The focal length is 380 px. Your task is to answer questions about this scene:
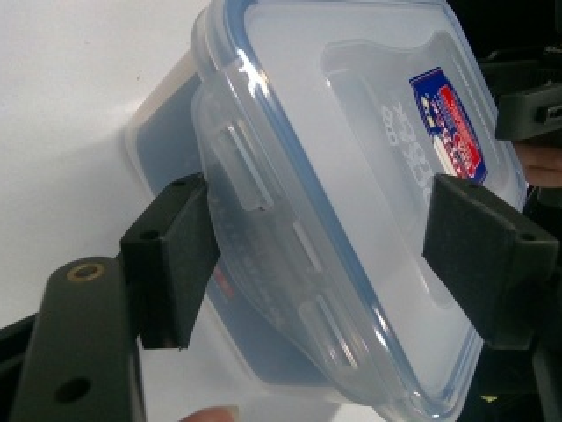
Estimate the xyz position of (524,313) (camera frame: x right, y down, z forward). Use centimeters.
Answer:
(4.5, 1.9, 6.8)

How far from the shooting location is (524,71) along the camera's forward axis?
23.0 centimetres

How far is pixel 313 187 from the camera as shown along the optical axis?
0.07 metres

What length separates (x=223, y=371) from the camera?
0.13 metres

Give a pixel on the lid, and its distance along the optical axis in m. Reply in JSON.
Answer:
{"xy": [338, 176], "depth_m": 0.083}

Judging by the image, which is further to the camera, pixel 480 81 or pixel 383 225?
pixel 480 81

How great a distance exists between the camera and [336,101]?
0.294ft

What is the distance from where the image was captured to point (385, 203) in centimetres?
9.2

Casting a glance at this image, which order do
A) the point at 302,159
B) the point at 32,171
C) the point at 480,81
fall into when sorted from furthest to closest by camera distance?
the point at 480,81
the point at 32,171
the point at 302,159

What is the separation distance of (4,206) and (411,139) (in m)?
0.11

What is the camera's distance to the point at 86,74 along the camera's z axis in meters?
0.13

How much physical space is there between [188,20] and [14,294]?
0.13 meters

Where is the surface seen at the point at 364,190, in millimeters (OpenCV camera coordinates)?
(19, -5, 88)

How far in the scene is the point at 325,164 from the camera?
8.1 centimetres

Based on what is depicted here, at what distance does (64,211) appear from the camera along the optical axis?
112 millimetres

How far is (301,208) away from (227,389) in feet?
0.28

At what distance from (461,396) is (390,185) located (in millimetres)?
55

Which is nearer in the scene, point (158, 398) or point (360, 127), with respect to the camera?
point (360, 127)
